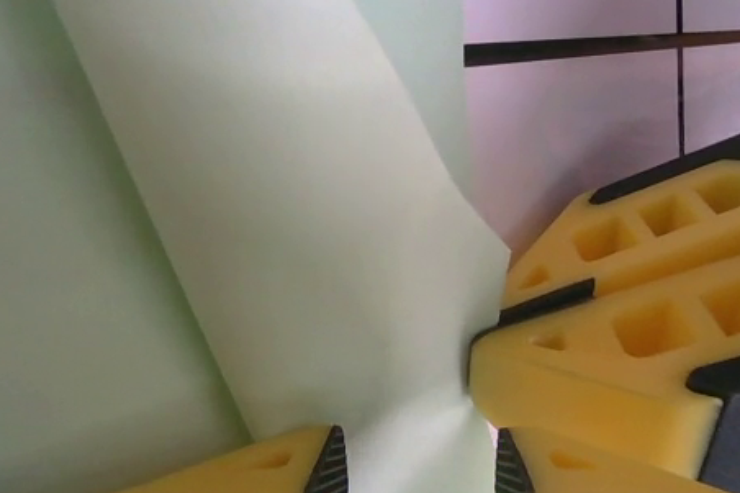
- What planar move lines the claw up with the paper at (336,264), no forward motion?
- Jog 1.2 cm left and 2.6 cm up.
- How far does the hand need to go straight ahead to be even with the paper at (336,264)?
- Still 1.0 cm.
